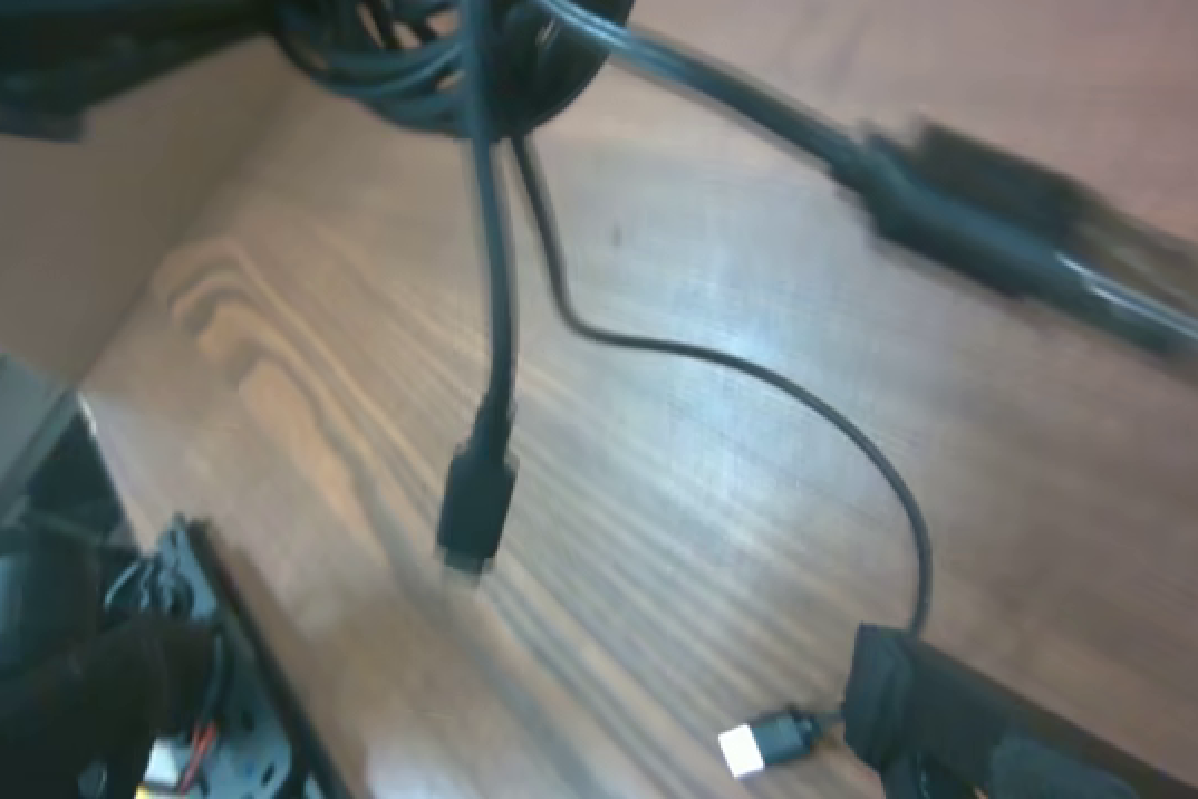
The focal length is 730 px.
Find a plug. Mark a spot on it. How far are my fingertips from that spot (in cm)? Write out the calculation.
Where the fingertips would meet: pixel (515, 661), depth ≈ 9.5 cm
Plug: pixel (770, 742), depth ≈ 23.1 cm
Ahead = object depth - fingertip depth = 23.1 - 9.5 = 13.6 cm
Right of the fingertips ≈ 8.2 cm
Down from the fingertips ≈ 7.7 cm
Distance = √(ahead² + right² + down²) = √(13.6² + 8.2² + 7.7²) = 17.6 cm
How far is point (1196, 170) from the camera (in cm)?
23.4
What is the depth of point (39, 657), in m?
0.297
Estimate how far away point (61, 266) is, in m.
0.760
